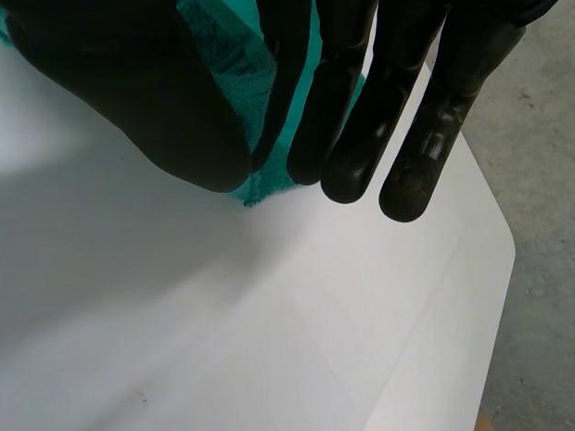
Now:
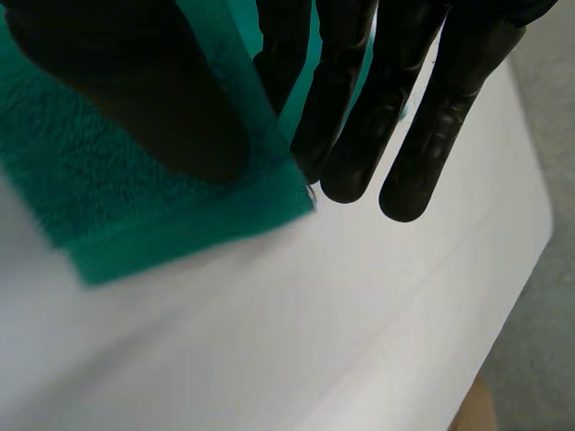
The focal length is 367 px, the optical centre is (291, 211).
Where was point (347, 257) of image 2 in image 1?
[341, 316]
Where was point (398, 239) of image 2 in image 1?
[384, 288]
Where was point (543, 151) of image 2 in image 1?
[492, 178]
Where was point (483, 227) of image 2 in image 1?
[456, 260]
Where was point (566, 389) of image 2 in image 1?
[558, 402]
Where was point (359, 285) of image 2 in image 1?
[356, 341]
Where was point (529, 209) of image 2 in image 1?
[492, 234]
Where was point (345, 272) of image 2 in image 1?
[342, 332]
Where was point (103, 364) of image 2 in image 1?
out of view
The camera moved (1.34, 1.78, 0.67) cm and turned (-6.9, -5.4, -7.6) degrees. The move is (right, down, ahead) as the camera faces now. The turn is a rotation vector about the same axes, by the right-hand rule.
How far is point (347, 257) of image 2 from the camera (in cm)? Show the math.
In image 1: (341, 316)
Lens distortion: small
With the camera's turn undone = (341, 316) rotated by (6.9, 5.4, 7.6) degrees = (363, 279)
Disparity in y = 279 - 257 = 22 px
Pixels from centre = 279 - 211 = 68 px
Depth = (focal length · move down - pixels from centre · move ahead) / disparity = (367 · 1.78 - 68 · 0.67) / 22 = (653.26 - 45.56) / 22 = 607.7 / 22 = 27.6 cm
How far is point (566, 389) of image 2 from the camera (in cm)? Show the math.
In image 1: (558, 402)
Lens distortion: small
With the camera's turn undone = (558, 402) rotated by (6.9, 5.4, 7.6) degrees = (570, 396)
Disparity in y = 396 - 389 = 7 px, too small to triangulate
Depth by eye ≈ 74.4 cm
